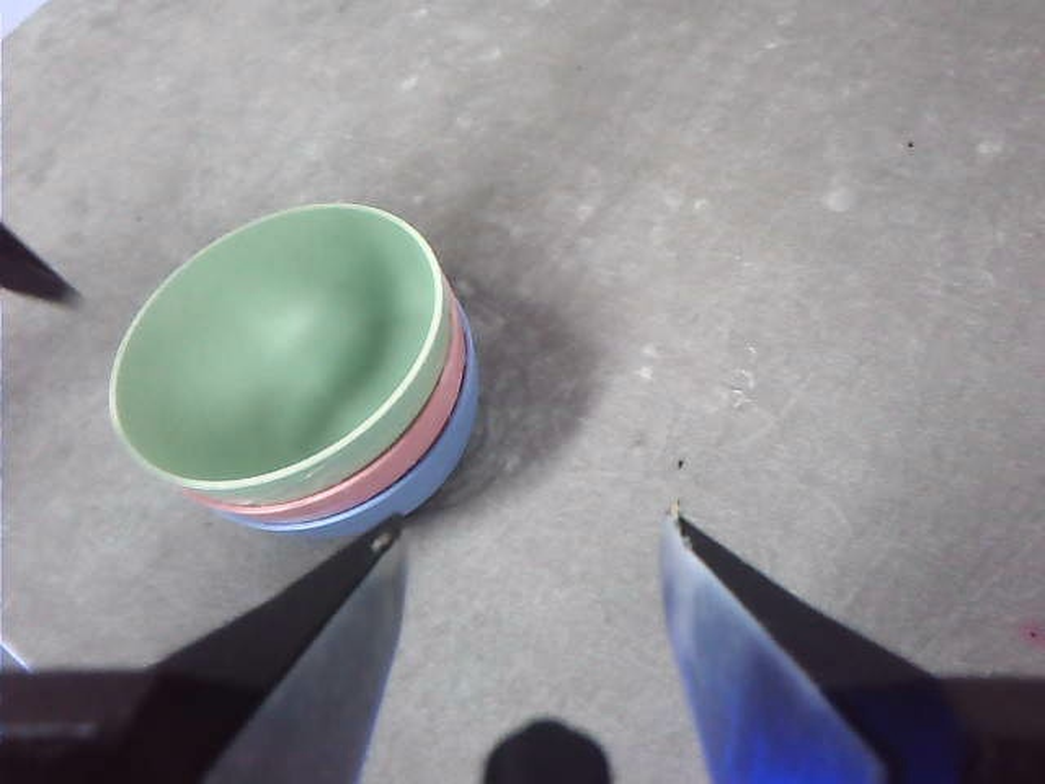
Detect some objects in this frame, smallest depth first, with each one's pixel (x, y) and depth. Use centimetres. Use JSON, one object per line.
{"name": "pink bowl", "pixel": [428, 425], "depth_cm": 31.3}
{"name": "blue bowl", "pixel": [428, 476], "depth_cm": 33.5}
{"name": "green bowl", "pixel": [291, 351], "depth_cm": 40.3}

